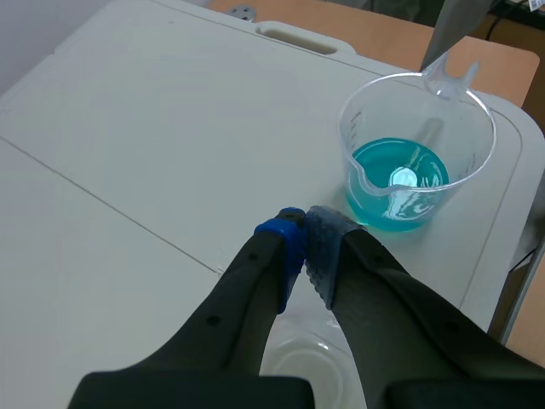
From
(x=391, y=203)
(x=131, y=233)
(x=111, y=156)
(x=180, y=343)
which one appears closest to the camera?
(x=180, y=343)

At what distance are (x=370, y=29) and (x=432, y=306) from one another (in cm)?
73.5

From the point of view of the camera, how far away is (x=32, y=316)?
0.276m

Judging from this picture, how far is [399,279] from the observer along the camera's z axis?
3.11 inches

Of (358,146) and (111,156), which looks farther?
(111,156)

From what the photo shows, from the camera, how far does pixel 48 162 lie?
34.7cm

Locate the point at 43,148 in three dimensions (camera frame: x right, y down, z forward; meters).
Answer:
(-0.248, -0.067, 0.356)

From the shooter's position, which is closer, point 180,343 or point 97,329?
point 180,343

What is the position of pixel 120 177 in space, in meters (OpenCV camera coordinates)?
(-0.152, -0.033, 0.328)

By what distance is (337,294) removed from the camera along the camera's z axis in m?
0.105

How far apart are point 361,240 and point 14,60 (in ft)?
2.043

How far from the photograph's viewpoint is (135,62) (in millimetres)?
401

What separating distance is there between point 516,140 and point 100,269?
1.257ft

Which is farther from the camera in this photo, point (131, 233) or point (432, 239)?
point (131, 233)

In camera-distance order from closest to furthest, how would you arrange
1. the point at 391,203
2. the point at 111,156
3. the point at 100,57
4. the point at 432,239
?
the point at 391,203 < the point at 432,239 < the point at 111,156 < the point at 100,57

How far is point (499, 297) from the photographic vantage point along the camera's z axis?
0.241 metres

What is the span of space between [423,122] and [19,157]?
401mm

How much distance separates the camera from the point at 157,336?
257mm

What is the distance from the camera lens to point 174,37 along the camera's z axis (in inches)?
16.35

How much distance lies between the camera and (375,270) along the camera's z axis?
83 millimetres

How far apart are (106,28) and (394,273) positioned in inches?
19.89

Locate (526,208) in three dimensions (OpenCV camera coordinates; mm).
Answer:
(203, -2, 267)

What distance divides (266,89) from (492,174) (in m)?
0.231
